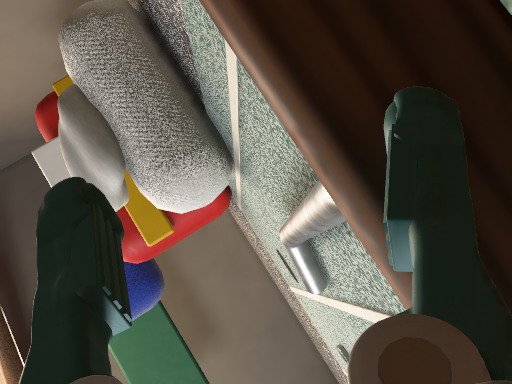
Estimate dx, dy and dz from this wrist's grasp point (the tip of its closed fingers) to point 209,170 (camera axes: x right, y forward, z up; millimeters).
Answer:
(-125, 1159, 52)

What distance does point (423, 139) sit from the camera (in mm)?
97

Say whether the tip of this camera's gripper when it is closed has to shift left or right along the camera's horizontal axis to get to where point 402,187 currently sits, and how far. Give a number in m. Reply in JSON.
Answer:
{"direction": "right", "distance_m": 0.031}

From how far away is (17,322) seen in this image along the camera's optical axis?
139.50 inches

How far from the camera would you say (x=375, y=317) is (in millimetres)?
799

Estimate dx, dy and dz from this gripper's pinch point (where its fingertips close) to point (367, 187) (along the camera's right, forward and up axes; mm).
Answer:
(36, 12, -5)

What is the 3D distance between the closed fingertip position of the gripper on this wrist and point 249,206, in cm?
168.2

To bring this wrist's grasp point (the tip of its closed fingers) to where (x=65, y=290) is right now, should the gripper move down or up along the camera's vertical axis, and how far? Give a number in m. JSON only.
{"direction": "down", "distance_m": 0.027}

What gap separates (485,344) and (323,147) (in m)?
0.082

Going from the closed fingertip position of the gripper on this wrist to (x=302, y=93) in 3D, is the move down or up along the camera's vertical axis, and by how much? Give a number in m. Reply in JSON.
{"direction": "up", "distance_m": 0.023}

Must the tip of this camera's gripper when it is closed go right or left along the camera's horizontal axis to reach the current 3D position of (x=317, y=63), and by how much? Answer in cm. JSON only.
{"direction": "right", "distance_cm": 2.2}

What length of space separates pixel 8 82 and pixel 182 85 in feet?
6.596

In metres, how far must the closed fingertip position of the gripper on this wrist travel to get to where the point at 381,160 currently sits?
0.042

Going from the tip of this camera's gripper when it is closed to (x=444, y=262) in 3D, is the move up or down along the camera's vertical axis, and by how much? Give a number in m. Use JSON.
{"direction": "down", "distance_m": 0.018}

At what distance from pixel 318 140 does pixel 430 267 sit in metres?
0.069

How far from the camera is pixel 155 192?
128.8 centimetres

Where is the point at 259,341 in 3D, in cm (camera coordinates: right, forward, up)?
(2.7, 356.7, -114.5)

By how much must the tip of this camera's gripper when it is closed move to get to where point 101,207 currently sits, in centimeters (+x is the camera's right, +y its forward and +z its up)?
(-3.6, -0.4, -1.1)

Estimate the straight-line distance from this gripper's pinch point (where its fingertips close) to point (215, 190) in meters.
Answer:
1.220

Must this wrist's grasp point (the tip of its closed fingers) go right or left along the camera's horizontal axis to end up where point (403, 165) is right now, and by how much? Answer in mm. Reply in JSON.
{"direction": "right", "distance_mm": 33}
